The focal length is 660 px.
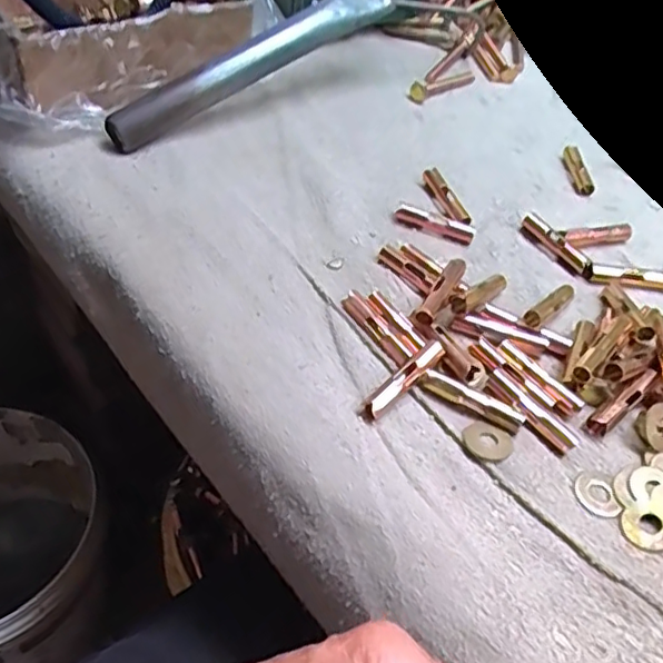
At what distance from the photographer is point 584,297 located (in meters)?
0.37

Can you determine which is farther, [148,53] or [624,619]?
[148,53]

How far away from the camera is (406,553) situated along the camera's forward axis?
0.26m

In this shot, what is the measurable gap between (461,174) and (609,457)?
0.708 ft

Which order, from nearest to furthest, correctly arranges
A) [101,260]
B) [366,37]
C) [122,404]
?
[101,260], [366,37], [122,404]

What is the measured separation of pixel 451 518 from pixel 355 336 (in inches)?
3.94

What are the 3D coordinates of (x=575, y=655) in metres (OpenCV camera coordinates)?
(0.087, 0.115, 0.237)

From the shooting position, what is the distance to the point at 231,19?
1.508 ft

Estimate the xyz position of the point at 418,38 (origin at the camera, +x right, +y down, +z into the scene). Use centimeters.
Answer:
(7.6, -25.5, 57.9)

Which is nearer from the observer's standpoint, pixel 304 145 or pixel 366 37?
pixel 304 145

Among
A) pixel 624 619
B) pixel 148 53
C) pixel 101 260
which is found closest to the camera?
pixel 624 619

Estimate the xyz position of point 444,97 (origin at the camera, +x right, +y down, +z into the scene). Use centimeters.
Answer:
(8.7, -18.1, 51.4)

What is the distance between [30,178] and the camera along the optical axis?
0.41 meters

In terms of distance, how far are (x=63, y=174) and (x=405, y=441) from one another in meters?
0.27

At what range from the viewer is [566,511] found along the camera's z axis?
277 millimetres

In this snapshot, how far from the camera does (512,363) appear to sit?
1.052 feet

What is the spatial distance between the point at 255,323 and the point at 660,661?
0.21 metres

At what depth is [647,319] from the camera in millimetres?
340

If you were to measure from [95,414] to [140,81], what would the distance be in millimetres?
414

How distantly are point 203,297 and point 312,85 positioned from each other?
0.847 ft

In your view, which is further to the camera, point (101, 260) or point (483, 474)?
point (101, 260)

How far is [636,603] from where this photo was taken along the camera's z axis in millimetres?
250

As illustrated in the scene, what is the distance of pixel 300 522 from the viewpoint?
279 millimetres
